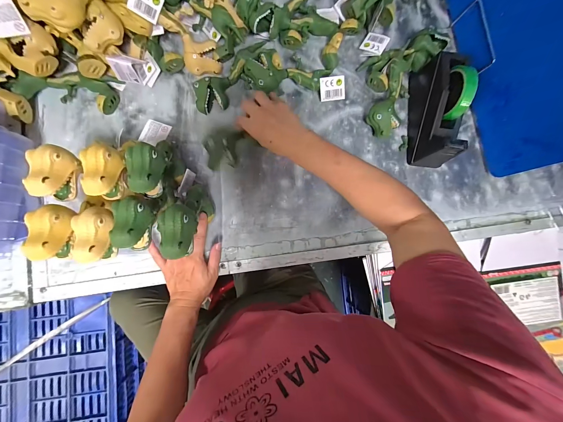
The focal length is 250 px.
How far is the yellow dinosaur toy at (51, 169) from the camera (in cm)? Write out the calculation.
Opposite edges: (27, 173), (80, 172)
True span ≈ 7.1 cm
Span in pixels = √((80 - 27)² + (173 - 172)²) = 53 px
Depth = focal length · true span / span in pixels = 250 · 7.1 / 53 = 33.5 cm
